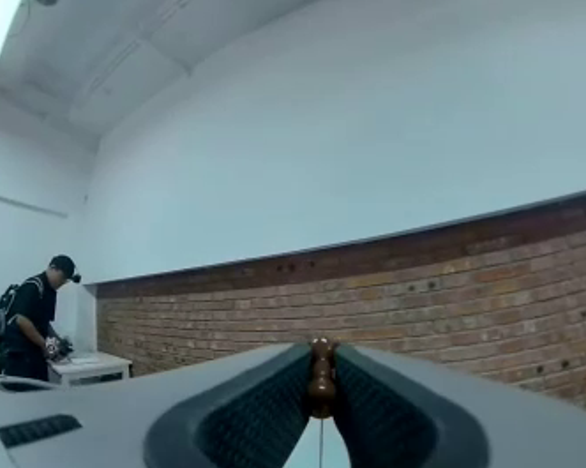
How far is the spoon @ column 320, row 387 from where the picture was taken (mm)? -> 97 millimeters.
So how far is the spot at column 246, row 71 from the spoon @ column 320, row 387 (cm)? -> 187.6 centimeters.
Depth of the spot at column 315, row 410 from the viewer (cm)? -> 9.7 centimeters.
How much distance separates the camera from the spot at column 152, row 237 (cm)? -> 175.4 centimeters.
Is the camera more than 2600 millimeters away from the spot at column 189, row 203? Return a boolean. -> False
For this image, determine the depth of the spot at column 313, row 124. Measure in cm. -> 123.0 centimeters.
